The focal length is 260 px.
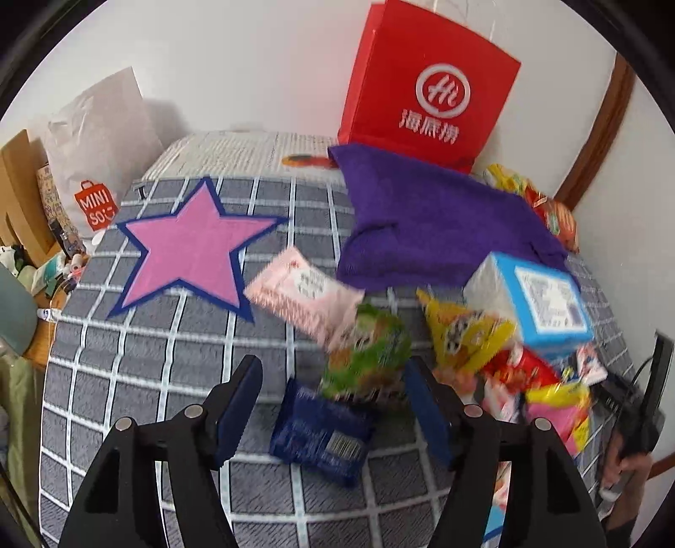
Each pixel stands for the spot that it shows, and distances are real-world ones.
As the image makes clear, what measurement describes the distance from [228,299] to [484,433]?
180 millimetres

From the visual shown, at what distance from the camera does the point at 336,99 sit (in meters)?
0.358

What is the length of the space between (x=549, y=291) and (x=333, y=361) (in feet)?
0.705

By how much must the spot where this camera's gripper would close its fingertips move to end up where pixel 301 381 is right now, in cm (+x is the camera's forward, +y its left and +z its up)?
(3.0, 2.0, -2.2)

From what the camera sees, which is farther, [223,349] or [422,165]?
[422,165]

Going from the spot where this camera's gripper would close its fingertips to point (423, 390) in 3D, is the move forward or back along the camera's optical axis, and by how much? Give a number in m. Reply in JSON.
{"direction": "back", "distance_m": 0.041}

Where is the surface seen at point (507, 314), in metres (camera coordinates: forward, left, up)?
(0.171, -0.137, -0.017)

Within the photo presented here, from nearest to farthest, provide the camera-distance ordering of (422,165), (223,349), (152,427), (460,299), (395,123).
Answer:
(152,427), (223,349), (460,299), (395,123), (422,165)

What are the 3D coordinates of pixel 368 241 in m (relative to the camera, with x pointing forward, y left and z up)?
(0.198, -0.027, 0.040)

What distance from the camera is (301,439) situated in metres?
0.130

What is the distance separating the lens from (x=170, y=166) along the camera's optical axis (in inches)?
10.98

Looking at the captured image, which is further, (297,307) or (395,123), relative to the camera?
(395,123)

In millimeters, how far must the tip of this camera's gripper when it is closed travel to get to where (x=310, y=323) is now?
54

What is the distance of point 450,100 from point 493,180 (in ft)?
0.799

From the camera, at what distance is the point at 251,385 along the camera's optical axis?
0.096 m

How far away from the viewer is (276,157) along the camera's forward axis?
329 mm

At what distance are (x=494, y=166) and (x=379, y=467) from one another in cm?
57.4

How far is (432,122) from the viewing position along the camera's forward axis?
0.298 m

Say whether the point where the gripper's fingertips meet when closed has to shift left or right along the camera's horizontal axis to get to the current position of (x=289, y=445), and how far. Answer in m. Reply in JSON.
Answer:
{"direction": "left", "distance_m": 0.025}

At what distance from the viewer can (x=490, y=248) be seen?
0.292 meters

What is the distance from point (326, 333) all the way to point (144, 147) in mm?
410

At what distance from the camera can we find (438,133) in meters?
0.312

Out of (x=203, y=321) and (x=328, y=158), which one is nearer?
(x=203, y=321)

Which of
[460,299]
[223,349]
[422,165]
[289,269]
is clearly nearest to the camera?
[223,349]

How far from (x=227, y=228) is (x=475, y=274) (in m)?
0.237

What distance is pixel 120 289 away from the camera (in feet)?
0.538

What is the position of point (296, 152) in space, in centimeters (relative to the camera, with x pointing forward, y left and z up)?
(35.1, 5.6, 21.4)
